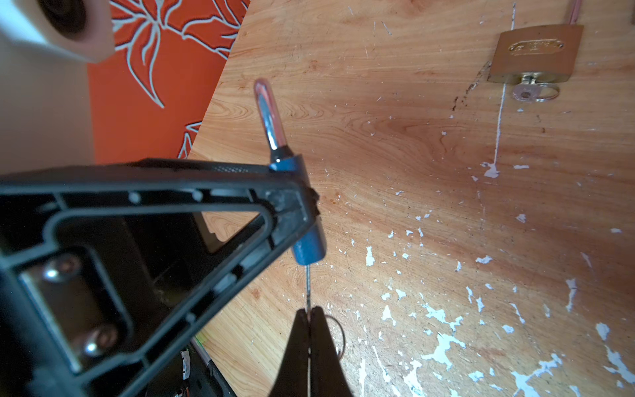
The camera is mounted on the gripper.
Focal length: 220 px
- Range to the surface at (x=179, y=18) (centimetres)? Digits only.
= 50.0
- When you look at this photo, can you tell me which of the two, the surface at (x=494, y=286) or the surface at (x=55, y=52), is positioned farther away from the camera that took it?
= surface at (x=494, y=286)
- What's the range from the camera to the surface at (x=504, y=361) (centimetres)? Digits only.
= 17.4
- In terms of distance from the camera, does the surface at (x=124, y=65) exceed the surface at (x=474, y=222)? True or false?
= True.
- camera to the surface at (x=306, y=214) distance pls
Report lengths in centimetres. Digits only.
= 6.8
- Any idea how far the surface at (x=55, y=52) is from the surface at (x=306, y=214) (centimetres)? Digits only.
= 10.1
